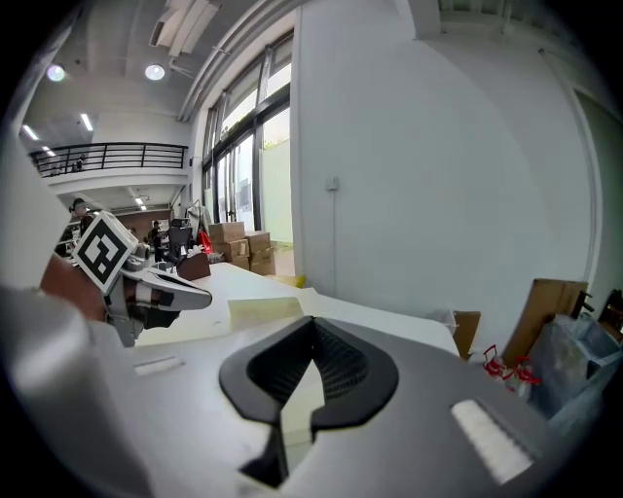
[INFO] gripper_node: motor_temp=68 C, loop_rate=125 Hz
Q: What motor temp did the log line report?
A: 68 C
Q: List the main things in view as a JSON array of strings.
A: ["black gripper jaws", "white table", "second gripper with a black-and-white marker", "cardboard boxes", "tall windows", "white wall", "balcony railing", "ceiling lights"]
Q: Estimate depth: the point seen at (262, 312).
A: 13.7 inches
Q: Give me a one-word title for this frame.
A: Workshop
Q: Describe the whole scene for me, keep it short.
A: A fisheye wrist view looks over black gripper jaws at a white table with a pale yellow sheet-like item on it. Another gripper carrying a square black-and-white marker reaches in from the left. Behind it is a bright, high-ceilinged room with tall windows, stacked cardboard boxes and a railed upper level.
